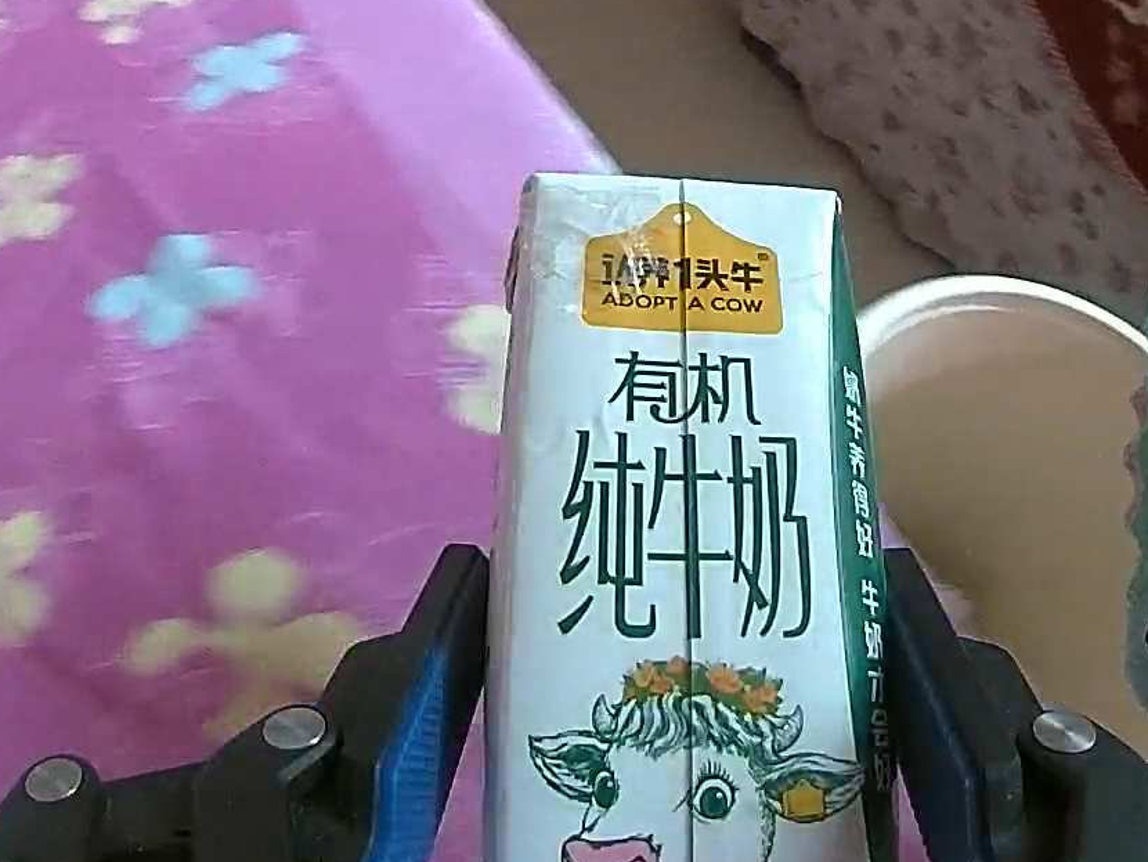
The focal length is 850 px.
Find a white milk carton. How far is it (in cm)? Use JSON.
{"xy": [692, 819], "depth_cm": 8.3}
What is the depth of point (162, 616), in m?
0.156
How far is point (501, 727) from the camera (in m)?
0.087
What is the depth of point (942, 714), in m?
0.081
